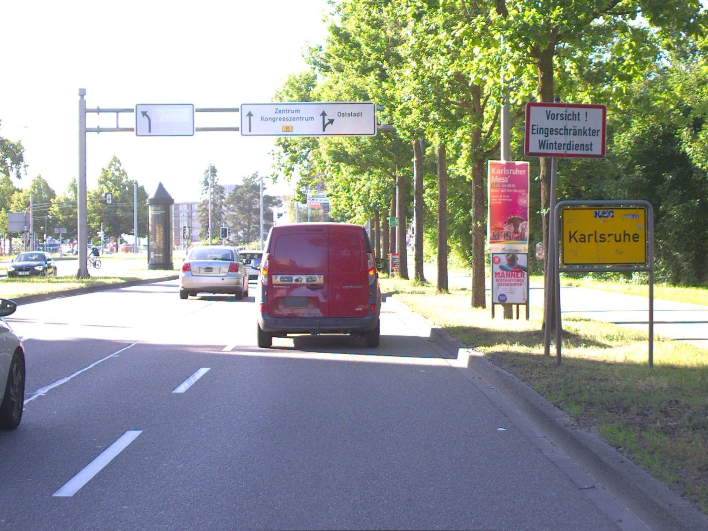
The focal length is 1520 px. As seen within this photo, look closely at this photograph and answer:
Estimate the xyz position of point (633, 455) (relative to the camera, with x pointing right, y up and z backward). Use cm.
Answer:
(177, -120, -959)

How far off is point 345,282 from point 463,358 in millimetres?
2019

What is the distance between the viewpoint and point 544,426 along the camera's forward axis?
12.3 meters

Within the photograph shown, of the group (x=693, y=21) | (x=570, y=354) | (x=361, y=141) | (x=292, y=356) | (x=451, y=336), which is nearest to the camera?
(x=570, y=354)

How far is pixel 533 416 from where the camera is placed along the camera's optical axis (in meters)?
13.0

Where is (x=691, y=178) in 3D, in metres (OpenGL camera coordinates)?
(11.68, 2.98, -52.30)

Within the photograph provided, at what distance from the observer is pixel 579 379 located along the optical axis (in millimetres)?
14189

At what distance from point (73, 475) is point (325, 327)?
10849 mm

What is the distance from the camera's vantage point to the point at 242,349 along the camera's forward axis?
68.2ft

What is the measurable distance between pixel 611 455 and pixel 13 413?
4.64 m

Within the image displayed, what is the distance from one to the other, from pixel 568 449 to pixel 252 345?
37.1 feet

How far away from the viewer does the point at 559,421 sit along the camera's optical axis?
1158cm

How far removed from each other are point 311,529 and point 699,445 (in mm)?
3004

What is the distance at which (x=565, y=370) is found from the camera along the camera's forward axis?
15.2 meters

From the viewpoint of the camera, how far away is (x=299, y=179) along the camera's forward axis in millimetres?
79743

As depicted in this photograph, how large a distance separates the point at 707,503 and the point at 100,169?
4960 cm

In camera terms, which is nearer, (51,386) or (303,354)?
(51,386)

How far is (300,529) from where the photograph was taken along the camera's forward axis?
793 cm

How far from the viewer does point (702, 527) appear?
23.9ft

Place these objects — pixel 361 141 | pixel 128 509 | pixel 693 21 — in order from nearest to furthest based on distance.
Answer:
pixel 128 509, pixel 693 21, pixel 361 141

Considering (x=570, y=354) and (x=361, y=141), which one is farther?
(x=361, y=141)

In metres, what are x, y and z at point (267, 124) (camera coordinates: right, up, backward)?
(-3.20, 5.15, -55.71)

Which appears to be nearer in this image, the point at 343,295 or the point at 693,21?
the point at 693,21
